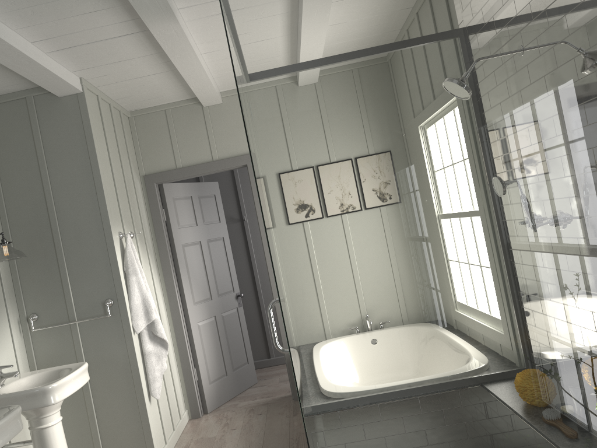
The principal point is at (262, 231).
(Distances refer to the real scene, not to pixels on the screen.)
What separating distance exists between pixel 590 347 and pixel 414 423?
59 cm

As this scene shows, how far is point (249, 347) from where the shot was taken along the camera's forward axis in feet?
17.3

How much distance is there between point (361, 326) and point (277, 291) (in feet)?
0.94

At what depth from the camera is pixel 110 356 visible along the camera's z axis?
3.57 meters

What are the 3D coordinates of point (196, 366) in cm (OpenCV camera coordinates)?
(-60, 120, 462)

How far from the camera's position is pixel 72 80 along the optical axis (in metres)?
3.41

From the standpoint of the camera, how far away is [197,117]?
4.56m

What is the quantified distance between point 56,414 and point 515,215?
2705 mm

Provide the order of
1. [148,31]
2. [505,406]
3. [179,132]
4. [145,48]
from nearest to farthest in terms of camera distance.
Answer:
[505,406] → [148,31] → [145,48] → [179,132]

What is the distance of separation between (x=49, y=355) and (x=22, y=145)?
1477 mm

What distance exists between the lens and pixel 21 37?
2.79 metres

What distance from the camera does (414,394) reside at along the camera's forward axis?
63.9 inches

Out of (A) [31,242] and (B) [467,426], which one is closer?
(B) [467,426]

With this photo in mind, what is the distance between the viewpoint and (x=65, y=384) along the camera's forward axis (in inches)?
114

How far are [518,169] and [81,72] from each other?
288 centimetres

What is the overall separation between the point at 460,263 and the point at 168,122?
3.46m

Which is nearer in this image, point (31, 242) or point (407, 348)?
point (407, 348)

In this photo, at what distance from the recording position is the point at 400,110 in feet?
5.32

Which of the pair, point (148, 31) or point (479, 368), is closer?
point (479, 368)

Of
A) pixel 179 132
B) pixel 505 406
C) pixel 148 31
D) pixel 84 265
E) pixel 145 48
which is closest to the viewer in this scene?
pixel 505 406

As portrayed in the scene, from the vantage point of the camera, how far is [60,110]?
11.8 ft

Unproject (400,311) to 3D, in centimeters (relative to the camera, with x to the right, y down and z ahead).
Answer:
(44, 25, 162)

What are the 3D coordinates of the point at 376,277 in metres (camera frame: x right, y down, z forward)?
(0.36, 0.14, 1.63)
